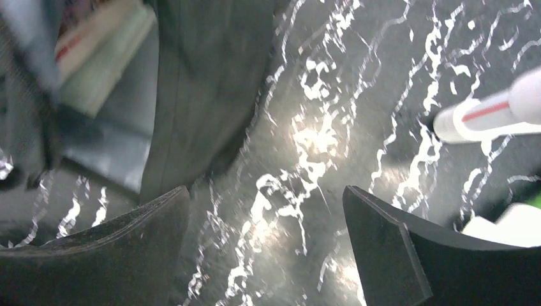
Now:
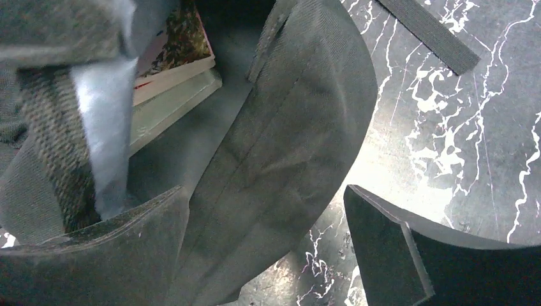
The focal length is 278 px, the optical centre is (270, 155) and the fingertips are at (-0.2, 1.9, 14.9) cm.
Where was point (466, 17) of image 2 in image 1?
[352, 16]
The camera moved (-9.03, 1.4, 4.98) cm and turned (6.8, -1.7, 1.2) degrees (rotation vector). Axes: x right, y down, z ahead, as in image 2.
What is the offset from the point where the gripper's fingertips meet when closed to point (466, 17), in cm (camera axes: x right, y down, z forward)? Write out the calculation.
In image 1: (352, 16)
Lens distortion: small
Without the rotation = (352, 16) rotated by (-6.8, 1.7, -1.2) degrees = (354, 52)
Parallax in x = 354 − 466 = -112 px
Pixels from centre = 354 − 270 = 84 px
Depth = (focal length × move right − pixels from centre × move ahead) / parallax = (278 × (-9.03) − 84 × 4.98) / (-112) = (-2510.34 − 418.32) / (-112) = -2928.66 / (-112) = 26.1 cm
Right of the camera ≈ 18.7 cm
Down from the camera ≈ -13.2 cm
Offset = (right, down, depth) − fingertips = (18.7, -13.2, 26.1) − (-0.2, 1.9, 14.9) = (18.9, -15.1, 11.2) cm
Between the fingers? no
